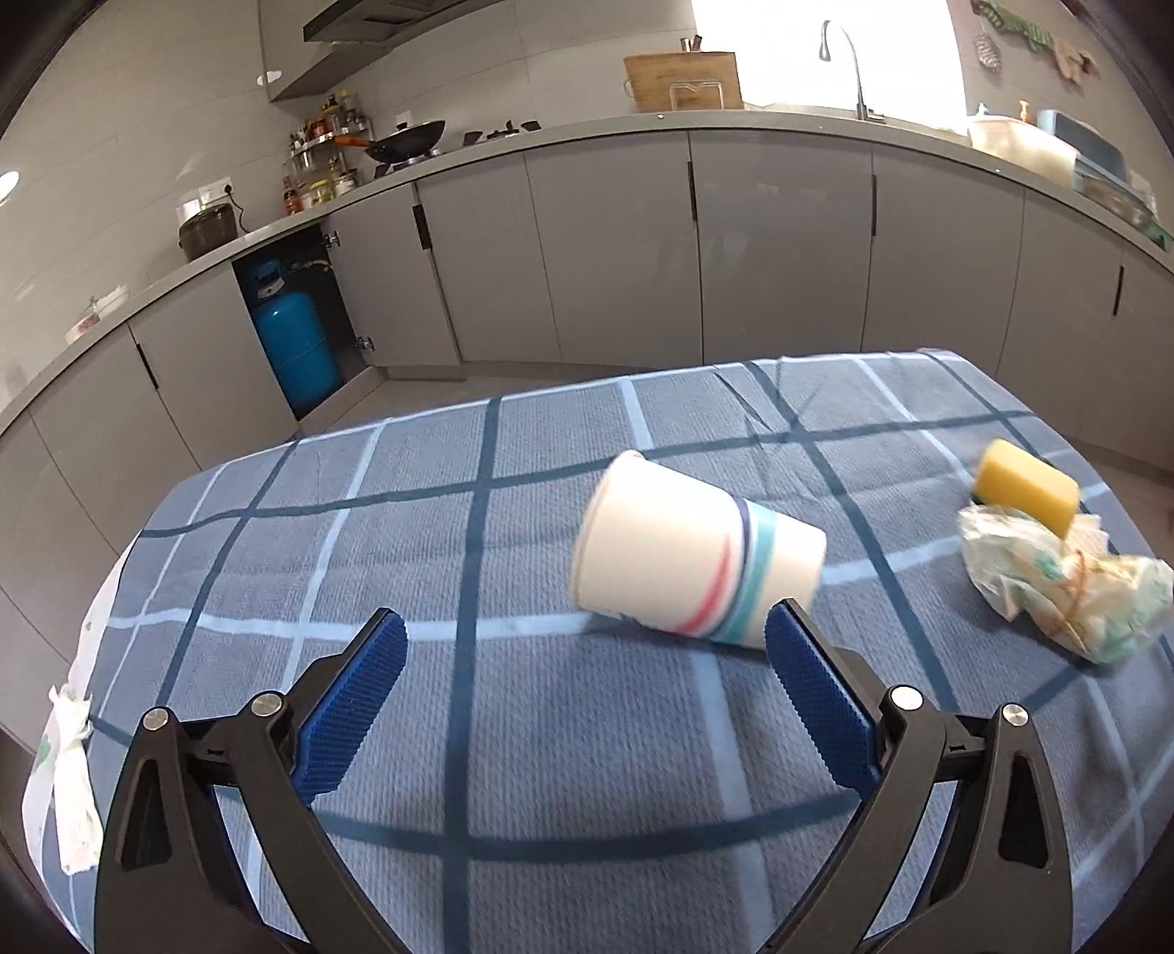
Operator: Suppose the blue gas cylinder at x=287, y=323 stays put and the paper cup is blown away from it. Would the paper cup drift to the right in the photo?
Robot: yes
Operator: If only the left half of the picture were kept, would the blue gas cylinder at x=287, y=323 be cropped out?
Robot: no
Operator: With fake shallow focus locked on the nearest part of the scene, which of the paper cup or the blue gas cylinder at x=287, y=323 would look crisper?
Robot: the paper cup
Operator: Does the blue gas cylinder at x=287, y=323 fall short of being as close to the camera as the paper cup?
Robot: yes
Operator: If you swept your eyes down from the top edge of the picture, which of the paper cup or the blue gas cylinder at x=287, y=323 would you come to first?
Robot: the blue gas cylinder
